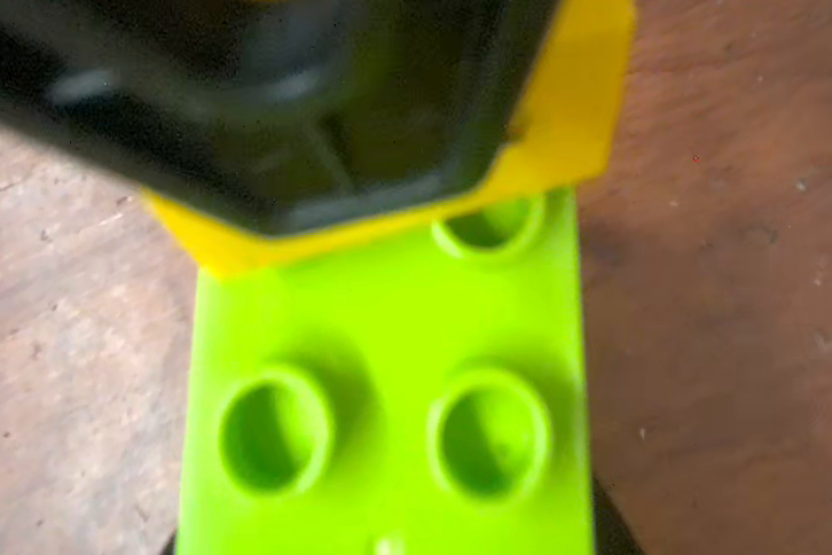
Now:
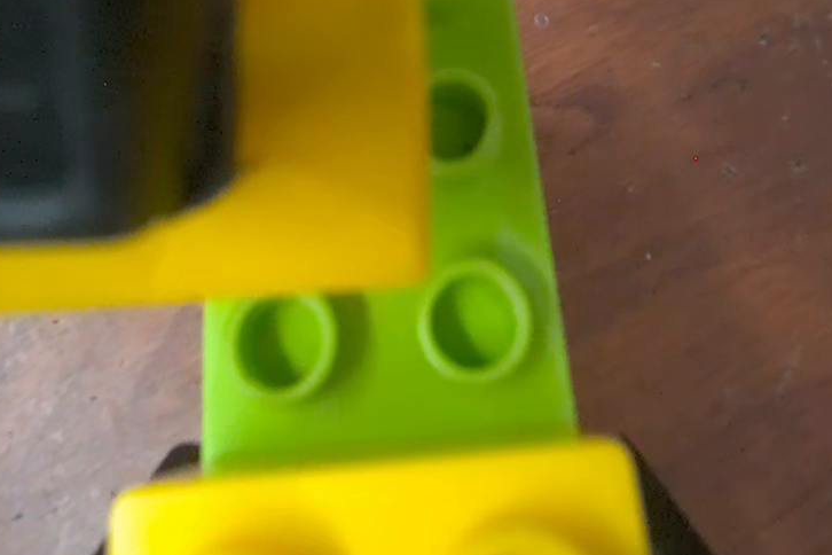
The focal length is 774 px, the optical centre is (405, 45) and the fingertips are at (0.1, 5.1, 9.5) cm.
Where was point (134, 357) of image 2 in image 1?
[85, 481]
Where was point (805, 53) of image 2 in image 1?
out of view
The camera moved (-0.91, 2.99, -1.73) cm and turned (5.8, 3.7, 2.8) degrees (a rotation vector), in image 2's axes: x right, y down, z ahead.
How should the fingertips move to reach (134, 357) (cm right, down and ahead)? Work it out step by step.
Same point in image 1: (85, 481)
Lens distortion: small
Without the rotation = (85, 481) rotated by (-5.8, -3.7, -2.8) degrees = (26, 625)
Parallax in y = 625 − 357 = 268 px
Pixels from centre = 625 − 45 = 580 px
Depth = (focal length × move down − pixels from centre × move ahead) / parallax = (774 × 2.99 − 580 × (-1.73)) / 268 = (2314.26 − (-1003.4)) / 268 = 3317.66 / 268 = 12.4 cm
Right of the camera ≈ -4.3 cm
Down from the camera ≈ 4.7 cm
Offset = (right, down, depth) − fingertips = (-4.3, 4.7, 12.4) − (0.1, 5.1, 9.5) = (-4.4, -0.4, 2.9) cm
Is that point where the fingertips would close? no
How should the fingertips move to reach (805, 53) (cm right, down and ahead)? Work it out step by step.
Same point in image 1: out of view, so can't triangulate
Estimated depth ≈ 13.6 cm
Right of the camera = (x − centre x) × depth / focal length = (805 − 405) × 13.6 / 774 = 7.0 cm
Down from the camera = (y − centre y) × depth / focal length = (53 − 45) × 13.6 / 774 = 0.1 cm
Offset = (right, down, depth) − fingertips = (7.0, 0.1, 13.6) − (0.1, 5.1, 9.5) = (6.9, -5.0, 4.1) cm
Is that point where the fingertips would close? no
